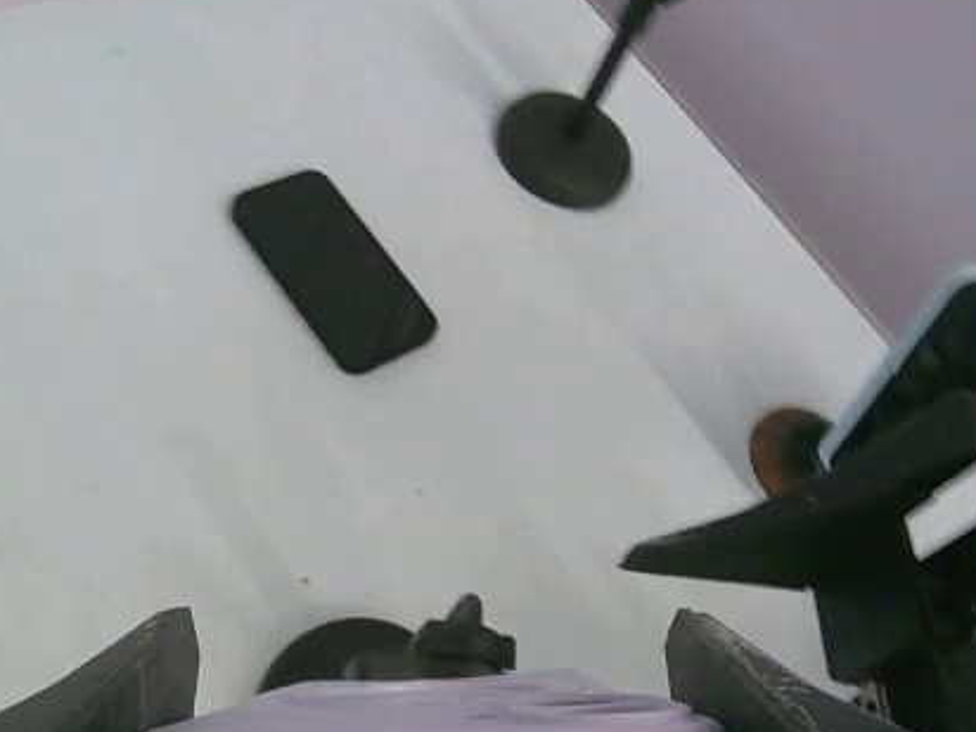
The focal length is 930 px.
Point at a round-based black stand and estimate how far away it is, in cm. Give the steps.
Location: (569, 171)
Edge pixels: (501, 119), (626, 182)
Apparent size = √((626 - 501)² + (182 - 119)²) = 140 px
Physical size ≈ 10.8 cm
Depth = focal length × physical size / apparent size = 930 × 10.8 / 140 = 71.7 cm
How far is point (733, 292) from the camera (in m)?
0.725
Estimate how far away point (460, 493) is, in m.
0.575
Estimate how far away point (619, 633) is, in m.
0.567
